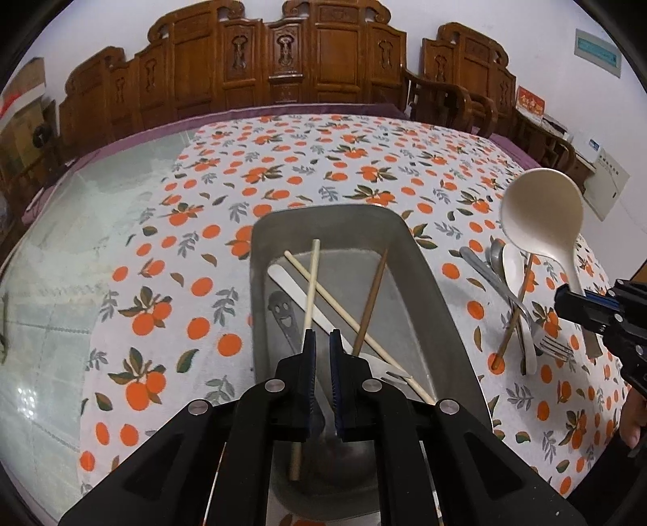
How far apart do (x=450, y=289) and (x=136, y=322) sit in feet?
1.00

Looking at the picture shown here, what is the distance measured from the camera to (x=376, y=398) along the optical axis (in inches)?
2.86

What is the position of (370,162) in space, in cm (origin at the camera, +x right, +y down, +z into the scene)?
(7.6, -18.0, 36.4)

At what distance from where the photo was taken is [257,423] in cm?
6.2

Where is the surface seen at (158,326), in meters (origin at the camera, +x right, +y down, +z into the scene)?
(-0.146, 0.046, 0.183)

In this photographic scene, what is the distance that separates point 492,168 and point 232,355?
600 millimetres

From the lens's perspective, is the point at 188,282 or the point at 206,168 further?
the point at 206,168

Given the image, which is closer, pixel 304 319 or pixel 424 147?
pixel 304 319

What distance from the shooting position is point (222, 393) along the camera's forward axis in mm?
156

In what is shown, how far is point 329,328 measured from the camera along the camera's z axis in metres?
0.19

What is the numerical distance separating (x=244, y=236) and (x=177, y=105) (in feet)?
3.96

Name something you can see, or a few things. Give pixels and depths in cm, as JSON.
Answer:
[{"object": "smiley cutout", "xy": [283, 316], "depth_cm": 19.5}, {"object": "metal tray", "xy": [435, 291], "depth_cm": 15.8}, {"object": "white flat handle", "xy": [291, 283], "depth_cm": 20.8}, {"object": "orange-print tablecloth", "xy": [202, 227], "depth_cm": 25.9}, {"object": "dark brown chopstick", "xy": [372, 300], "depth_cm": 20.5}, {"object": "pale chopstick", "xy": [309, 291], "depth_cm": 20.5}]

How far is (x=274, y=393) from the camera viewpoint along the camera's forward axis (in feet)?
0.25

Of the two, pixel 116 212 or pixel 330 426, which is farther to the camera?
pixel 116 212

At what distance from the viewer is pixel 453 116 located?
25.36 inches

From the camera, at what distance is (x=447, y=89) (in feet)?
2.01

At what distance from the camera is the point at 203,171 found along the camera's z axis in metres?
0.34

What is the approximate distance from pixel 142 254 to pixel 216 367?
17.1cm
